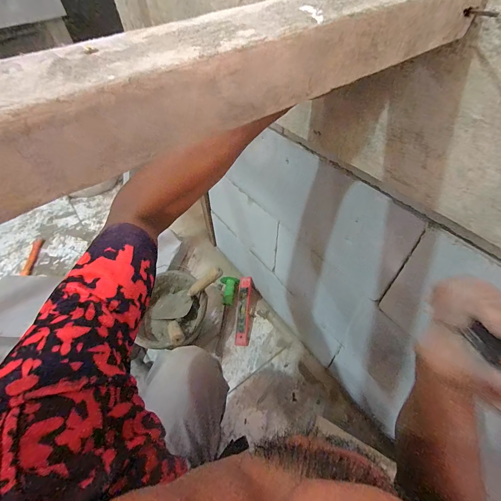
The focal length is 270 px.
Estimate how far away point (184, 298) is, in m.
0.779
